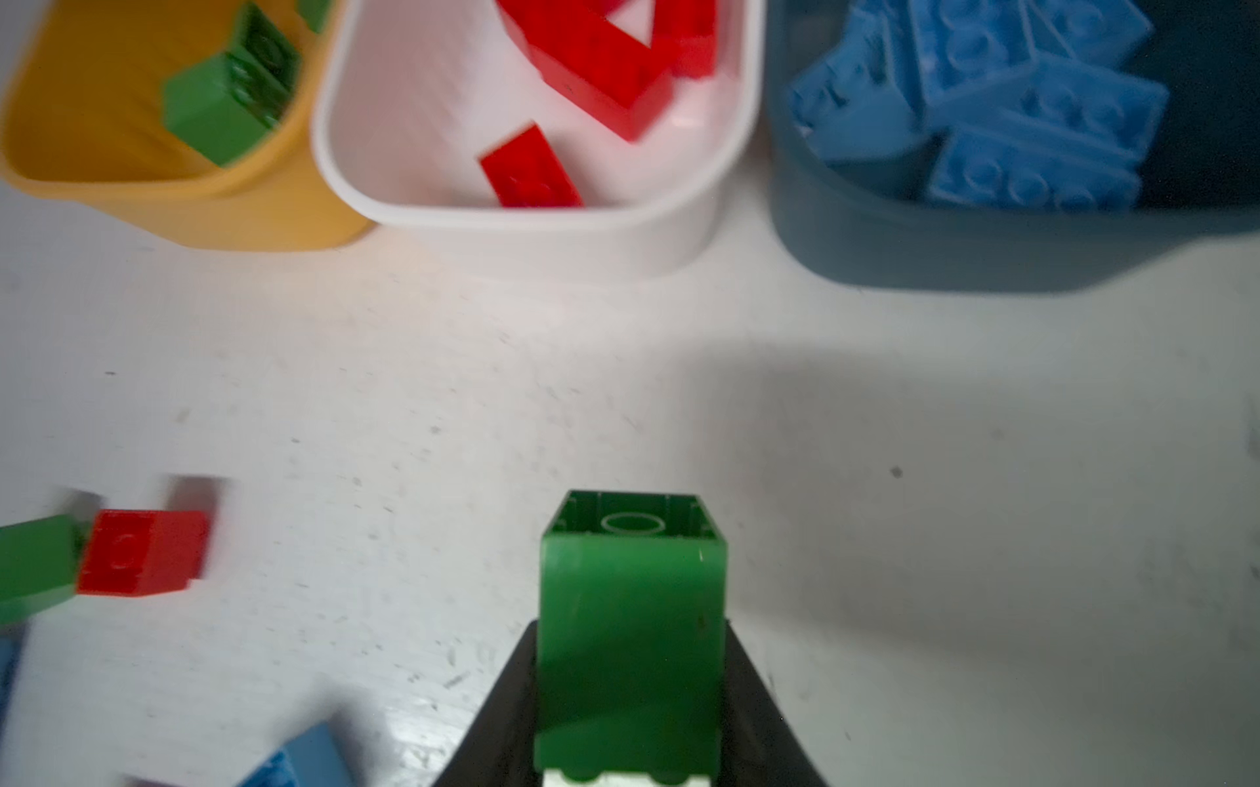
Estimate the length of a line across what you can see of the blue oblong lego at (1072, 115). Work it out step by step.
True span ≈ 3.6 cm
Edge pixels: (1062, 153), (1086, 64)
Apparent span = sqrt((1086 - 1062)^2 + (153 - 64)^2) = 92 px
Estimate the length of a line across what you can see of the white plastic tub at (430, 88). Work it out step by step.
True span ≈ 15.6 cm
Edge pixels: (314, 140), (747, 140)
Apparent span = 747 - 314 = 433 px
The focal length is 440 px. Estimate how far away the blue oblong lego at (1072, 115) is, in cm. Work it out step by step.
Distance = focal length * true span / apparent span = 440 * 3.6 / 92 = 17.2 cm
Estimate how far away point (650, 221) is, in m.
0.140
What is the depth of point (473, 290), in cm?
21.6
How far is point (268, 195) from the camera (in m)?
0.181
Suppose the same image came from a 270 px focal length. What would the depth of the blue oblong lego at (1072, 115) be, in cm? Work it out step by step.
Distance = focal length * true span / apparent span = 270 * 3.6 / 92 = 10.6 cm
